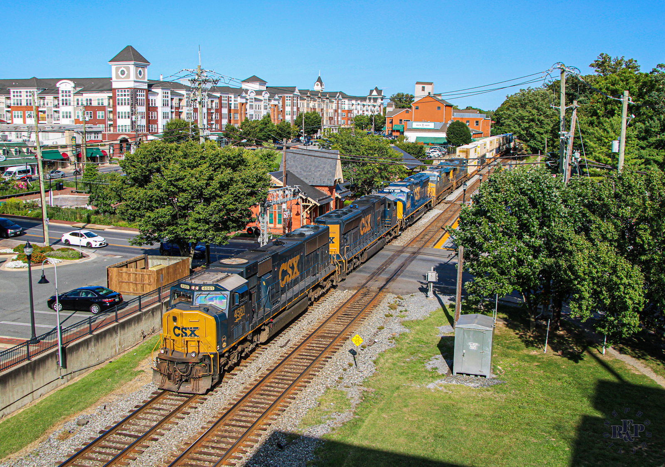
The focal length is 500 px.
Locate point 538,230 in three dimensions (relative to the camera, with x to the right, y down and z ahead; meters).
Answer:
(9.65, -0.16, 23.25)

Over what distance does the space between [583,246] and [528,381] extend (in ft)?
19.6

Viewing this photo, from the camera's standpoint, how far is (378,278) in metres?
34.9

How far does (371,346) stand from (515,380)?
658 centimetres

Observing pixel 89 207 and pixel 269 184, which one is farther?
pixel 89 207

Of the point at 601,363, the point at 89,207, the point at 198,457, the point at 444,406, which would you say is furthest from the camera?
the point at 89,207

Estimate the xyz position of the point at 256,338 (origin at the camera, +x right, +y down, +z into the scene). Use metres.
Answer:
(-3.39, 4.66, 22.12)

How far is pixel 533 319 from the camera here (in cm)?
2506

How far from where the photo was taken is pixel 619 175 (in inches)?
853

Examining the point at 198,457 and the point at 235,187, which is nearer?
the point at 198,457

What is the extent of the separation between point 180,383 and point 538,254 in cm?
1679

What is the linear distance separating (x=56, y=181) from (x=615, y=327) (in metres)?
76.0

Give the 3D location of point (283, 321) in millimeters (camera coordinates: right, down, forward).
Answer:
(-2383, 4242, 24047)

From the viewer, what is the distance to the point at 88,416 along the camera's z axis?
58.1ft

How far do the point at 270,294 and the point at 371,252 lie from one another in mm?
17058

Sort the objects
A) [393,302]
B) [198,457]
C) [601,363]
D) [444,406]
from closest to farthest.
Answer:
[198,457] < [444,406] < [601,363] < [393,302]

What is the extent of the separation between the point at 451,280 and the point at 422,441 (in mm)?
19727

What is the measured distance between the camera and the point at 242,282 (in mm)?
20016

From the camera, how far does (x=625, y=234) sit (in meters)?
21.2

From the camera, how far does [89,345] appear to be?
22.5 meters

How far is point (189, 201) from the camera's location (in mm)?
31219

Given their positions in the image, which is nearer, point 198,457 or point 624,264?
point 198,457

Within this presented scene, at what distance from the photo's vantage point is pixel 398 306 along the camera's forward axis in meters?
29.4
